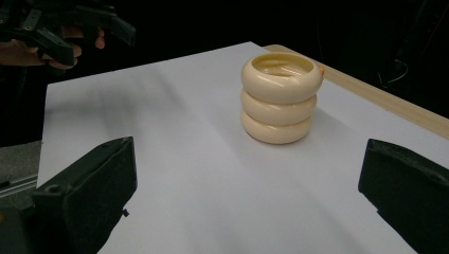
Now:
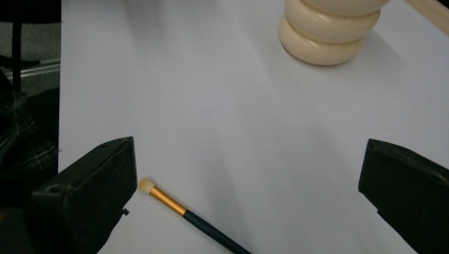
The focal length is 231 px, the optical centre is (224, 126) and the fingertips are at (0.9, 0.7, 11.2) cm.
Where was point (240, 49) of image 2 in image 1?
[211, 141]
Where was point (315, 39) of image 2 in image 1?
[272, 124]
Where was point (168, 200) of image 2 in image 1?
out of view
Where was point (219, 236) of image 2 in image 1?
out of view
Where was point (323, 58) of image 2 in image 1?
[283, 137]
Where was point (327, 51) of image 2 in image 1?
[285, 131]
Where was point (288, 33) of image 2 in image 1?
[249, 122]
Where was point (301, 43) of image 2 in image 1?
[262, 129]
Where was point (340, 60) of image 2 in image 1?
[298, 137]
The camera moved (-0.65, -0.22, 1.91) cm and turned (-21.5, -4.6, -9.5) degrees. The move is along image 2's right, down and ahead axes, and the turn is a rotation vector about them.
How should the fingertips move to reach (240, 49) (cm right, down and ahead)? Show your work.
Match in image 1: (211, 141)
Lens distortion: small
With the camera's turn undone = (211, 141) rotated by (21.5, 4.6, 9.5) degrees = (235, 51)
Shift in x = 235 - 240 = -5 px, too small to triangulate
Depth ~ 29.3 cm
Right of the camera ~ 2.1 cm
Down from the camera ~ -9.9 cm
Offset = (right, down, depth) - fingertips = (2.1, -9.9, 29.3) - (0.9, 0.7, 11.2) = (1.2, -10.6, 18.1) cm
Would the fingertips close on that exact spot? no
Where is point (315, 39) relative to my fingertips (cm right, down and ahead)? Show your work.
Match in image 1: (272, 124)
Lens distortion: small
With the camera's turn undone = (272, 124) rotated by (21.5, 4.6, 9.5) degrees = (303, 43)
Shift in x = 303 - 315 = -12 px
Pixels from centre = 303 - 224 = 79 px
Depth = (focal length * move right - pixels from centre * move ahead) / shift = (231 * (-0.65) - 79 * 1.91) / (-12) = (-150.15 - 150.89) / (-12) = -301.04 / (-12) = 25.1 cm
Right of the camera = (x - centre x) * depth / focal length = (315 - 224) * 25.1 / 231 = 9.9 cm
Down from the camera = (y - centre y) * depth / focal length = (39 - 126) * 25.1 / 231 = -9.5 cm
Offset = (right, down, depth) - fingertips = (9.9, -9.5, 25.1) - (0.9, 0.7, 11.2) = (9.0, -10.2, 13.9) cm
Would the fingertips close on that exact spot? no
